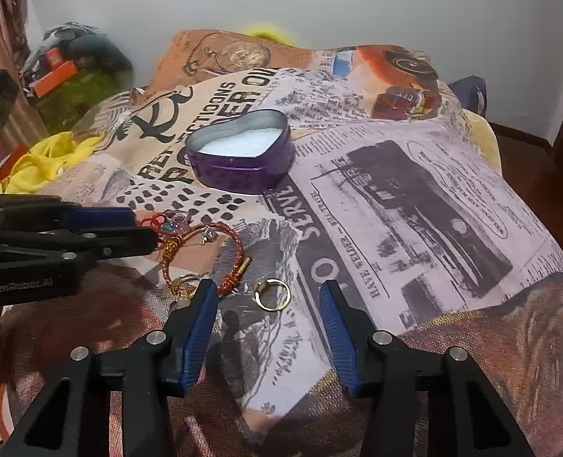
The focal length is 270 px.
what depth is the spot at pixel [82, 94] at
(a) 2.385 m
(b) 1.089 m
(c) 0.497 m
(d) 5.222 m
(b)
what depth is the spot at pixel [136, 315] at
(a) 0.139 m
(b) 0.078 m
(a)
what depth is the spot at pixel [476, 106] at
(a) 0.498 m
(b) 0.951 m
(b)
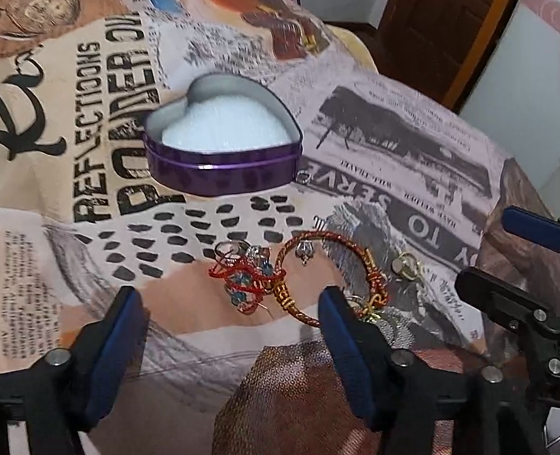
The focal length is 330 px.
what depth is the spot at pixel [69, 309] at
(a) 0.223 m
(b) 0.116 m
(b)
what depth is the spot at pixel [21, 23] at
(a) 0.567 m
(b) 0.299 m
(b)
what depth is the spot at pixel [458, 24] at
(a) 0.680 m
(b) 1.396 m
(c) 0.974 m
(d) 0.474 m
(b)
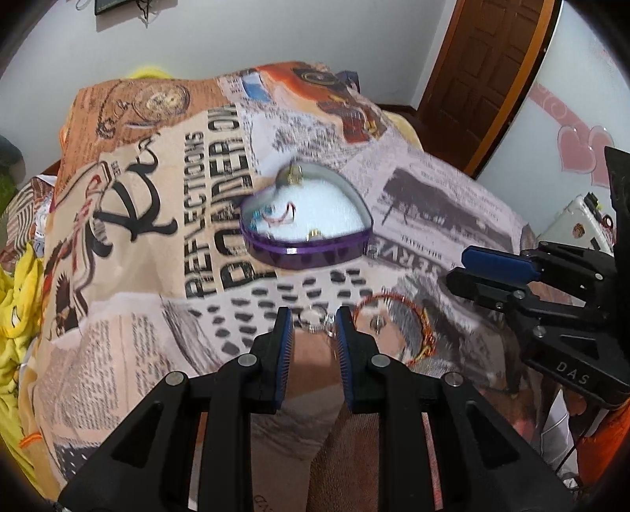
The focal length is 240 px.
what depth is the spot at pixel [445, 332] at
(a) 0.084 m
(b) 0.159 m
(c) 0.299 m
(b)
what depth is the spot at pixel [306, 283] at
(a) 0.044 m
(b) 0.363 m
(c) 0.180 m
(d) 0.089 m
(c)
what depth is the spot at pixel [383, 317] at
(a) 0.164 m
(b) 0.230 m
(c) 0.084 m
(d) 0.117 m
(a)
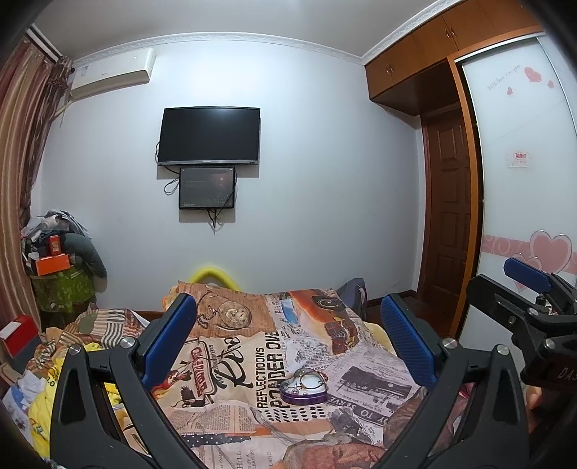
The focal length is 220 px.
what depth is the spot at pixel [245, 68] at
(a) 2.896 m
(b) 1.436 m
(b)
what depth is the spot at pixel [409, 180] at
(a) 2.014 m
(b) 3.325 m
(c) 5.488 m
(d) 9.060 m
(a)
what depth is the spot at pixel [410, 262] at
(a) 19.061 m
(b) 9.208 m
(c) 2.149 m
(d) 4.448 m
(c)
